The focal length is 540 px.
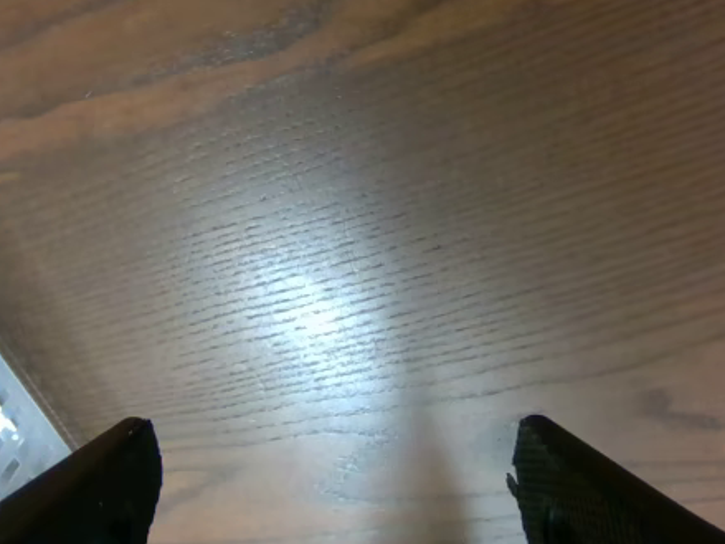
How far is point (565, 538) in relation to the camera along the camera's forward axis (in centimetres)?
8.2

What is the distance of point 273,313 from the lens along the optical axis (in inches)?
9.61

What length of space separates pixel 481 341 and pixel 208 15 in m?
0.176

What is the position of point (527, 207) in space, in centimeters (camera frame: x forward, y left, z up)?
(21.9, -6.6, 2.6)

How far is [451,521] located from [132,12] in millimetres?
297

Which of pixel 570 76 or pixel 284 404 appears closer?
pixel 570 76

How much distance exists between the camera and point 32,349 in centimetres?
25.7

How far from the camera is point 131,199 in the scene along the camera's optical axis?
0.716 feet

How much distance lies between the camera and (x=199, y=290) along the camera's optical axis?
239 millimetres

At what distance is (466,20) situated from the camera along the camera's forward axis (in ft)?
0.611

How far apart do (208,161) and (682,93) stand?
178 millimetres

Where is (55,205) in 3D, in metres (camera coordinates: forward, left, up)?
(0.220, 0.132, 0.028)

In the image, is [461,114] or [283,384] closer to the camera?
[461,114]

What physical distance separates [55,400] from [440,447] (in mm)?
203

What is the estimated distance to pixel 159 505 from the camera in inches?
12.13

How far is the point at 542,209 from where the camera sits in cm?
21.9

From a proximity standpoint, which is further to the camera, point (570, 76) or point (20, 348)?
point (20, 348)

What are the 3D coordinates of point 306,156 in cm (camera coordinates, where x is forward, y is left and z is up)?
(20.9, 2.2, 4.6)

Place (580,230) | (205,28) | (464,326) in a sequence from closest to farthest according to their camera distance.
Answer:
1. (205,28)
2. (580,230)
3. (464,326)

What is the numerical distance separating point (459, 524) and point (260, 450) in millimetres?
123

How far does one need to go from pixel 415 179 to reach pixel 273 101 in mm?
63

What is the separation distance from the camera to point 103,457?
7.4cm

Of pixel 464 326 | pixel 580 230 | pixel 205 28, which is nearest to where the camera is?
pixel 205 28
